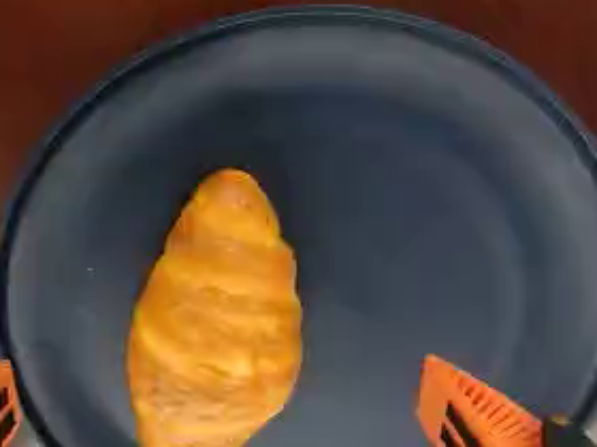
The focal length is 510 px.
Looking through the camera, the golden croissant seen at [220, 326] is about 17.2 centimetres away.
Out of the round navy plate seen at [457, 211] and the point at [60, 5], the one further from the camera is the round navy plate seen at [457, 211].
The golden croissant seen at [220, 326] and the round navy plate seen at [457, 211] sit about 10.1 centimetres from each other.
